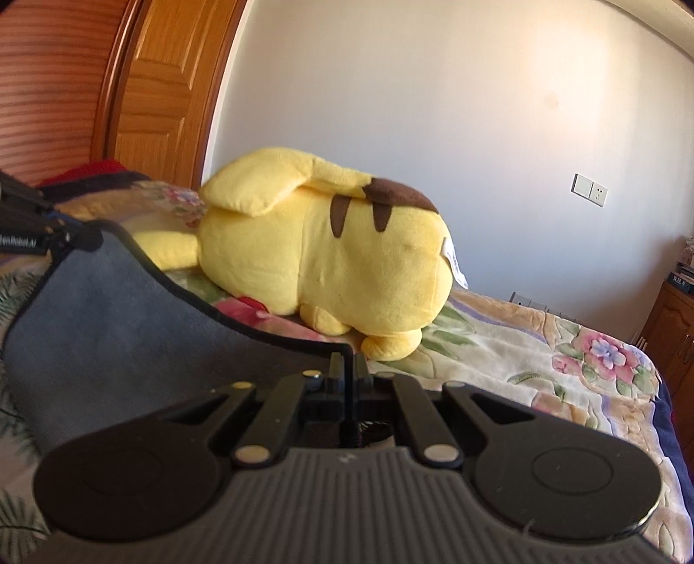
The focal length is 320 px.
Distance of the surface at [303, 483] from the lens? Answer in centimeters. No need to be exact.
I'd say 5 cm.
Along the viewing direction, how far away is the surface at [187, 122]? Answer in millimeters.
About 1350 mm from the camera.
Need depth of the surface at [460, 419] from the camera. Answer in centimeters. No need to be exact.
Estimated at 7 cm.
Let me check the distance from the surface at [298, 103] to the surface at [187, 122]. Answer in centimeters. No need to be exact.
About 59 cm.
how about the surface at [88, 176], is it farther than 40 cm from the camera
Yes.
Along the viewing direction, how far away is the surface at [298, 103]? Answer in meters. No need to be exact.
Close to 1.35 m.
